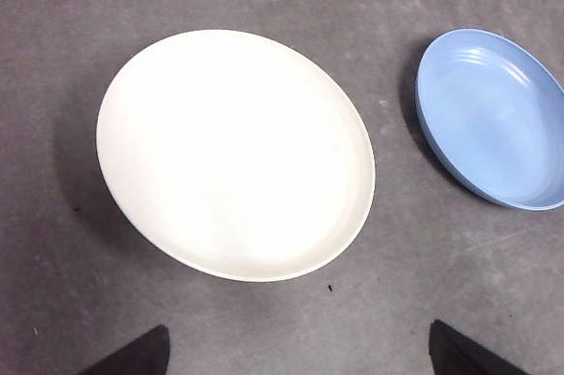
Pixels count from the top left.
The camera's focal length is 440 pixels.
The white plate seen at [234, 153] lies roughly 240 mm from the fingertips.
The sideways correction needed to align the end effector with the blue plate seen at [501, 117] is 207 mm right.
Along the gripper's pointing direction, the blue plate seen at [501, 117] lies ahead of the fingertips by 365 mm.
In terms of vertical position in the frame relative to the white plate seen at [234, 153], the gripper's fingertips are further down.
